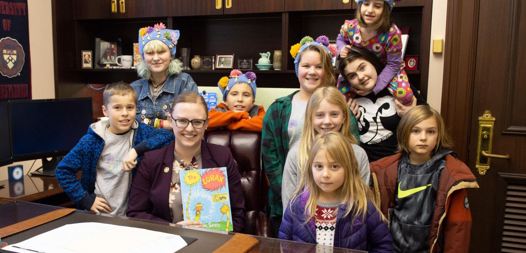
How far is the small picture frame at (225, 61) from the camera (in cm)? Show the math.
Edge pixels: (215, 61), (233, 61)
True size ≈ 16.7 cm
Size in the image = 233 − 215 = 18 px
Focal length ≈ 420 px
Distance = focal length × true size ÷ size in the image = 420 × 16.7 ÷ 18 = 389.7 cm
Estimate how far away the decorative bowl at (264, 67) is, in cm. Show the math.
Edge pixels: (255, 65), (272, 65)
True size ≈ 14.6 cm
Size in the image = 272 − 255 = 17 px
Distance = focal length × true size ÷ size in the image = 420 × 14.6 ÷ 17 = 360.7 cm
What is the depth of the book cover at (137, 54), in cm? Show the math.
Edge pixels: (136, 42), (136, 67)
True size ≈ 22.9 cm
Size in the image = 67 − 42 = 25 px
Distance = focal length × true size ÷ size in the image = 420 × 22.9 ÷ 25 = 384.7 cm
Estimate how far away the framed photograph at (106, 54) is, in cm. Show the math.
Edge pixels: (99, 38), (99, 67)
True size ≈ 28.7 cm
Size in the image = 67 − 38 = 29 px
Distance = focal length × true size ÷ size in the image = 420 × 28.7 ÷ 29 = 415.7 cm
